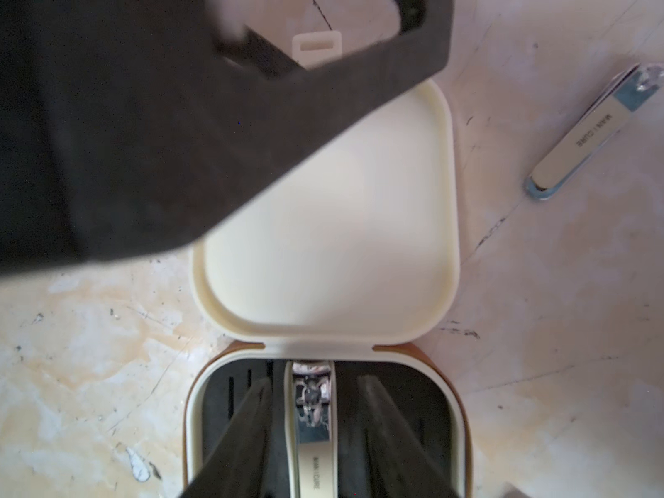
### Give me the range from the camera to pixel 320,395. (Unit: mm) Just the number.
108

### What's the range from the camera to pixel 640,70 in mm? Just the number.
120

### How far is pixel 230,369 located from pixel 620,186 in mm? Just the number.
176

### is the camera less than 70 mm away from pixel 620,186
no

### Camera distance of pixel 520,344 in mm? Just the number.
125

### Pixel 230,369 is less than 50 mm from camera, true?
no

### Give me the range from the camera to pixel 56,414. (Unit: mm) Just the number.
124

